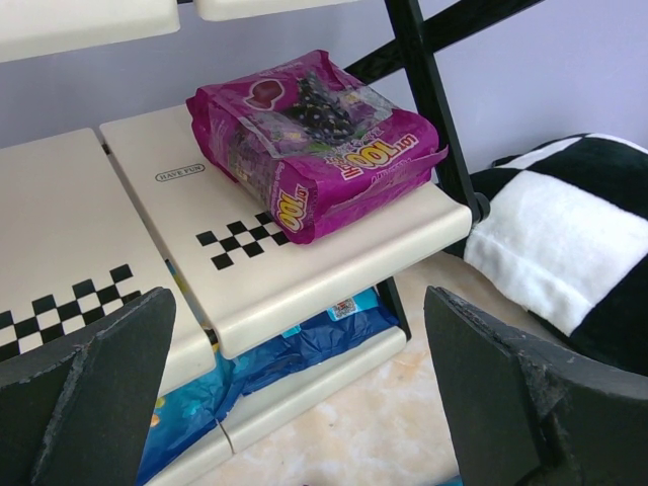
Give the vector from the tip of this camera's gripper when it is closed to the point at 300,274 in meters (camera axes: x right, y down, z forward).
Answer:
(-0.008, 0.002, 0.149)

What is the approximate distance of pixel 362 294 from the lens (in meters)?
0.52

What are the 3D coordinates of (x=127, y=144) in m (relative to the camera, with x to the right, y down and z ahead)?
(-0.169, -0.085, 0.365)

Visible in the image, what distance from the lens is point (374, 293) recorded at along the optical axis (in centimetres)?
53.2

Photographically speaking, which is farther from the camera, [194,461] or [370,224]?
[194,461]

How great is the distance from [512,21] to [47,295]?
0.58 m

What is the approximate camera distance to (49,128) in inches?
18.83

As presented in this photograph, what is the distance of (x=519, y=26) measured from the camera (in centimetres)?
55.3

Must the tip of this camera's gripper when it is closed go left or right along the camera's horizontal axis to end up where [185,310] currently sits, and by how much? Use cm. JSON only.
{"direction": "left", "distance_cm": 7.8}

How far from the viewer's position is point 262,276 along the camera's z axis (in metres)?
0.29

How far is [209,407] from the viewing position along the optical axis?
40.4cm

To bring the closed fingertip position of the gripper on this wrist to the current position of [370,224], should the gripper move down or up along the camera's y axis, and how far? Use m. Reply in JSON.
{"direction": "up", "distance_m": 0.034}

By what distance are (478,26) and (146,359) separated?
326mm

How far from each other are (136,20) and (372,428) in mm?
448

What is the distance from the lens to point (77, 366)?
0.08 m

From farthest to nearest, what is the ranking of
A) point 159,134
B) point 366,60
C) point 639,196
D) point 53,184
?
point 639,196 > point 366,60 > point 159,134 > point 53,184

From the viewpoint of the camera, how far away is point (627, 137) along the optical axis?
75.2cm

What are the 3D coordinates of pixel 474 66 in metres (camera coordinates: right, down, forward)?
(0.195, -0.231, 0.580)

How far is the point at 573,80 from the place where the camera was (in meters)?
0.64

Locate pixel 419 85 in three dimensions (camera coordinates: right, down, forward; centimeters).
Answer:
(7.9, -13.1, 36.7)

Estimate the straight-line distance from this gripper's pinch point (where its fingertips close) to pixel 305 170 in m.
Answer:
0.14

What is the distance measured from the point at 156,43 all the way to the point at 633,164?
56.2cm

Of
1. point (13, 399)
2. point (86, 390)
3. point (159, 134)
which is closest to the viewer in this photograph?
point (13, 399)

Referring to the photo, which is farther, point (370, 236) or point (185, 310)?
point (370, 236)

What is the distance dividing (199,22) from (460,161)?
0.30 m

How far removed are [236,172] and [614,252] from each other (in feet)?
1.26

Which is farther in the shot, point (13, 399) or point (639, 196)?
point (639, 196)
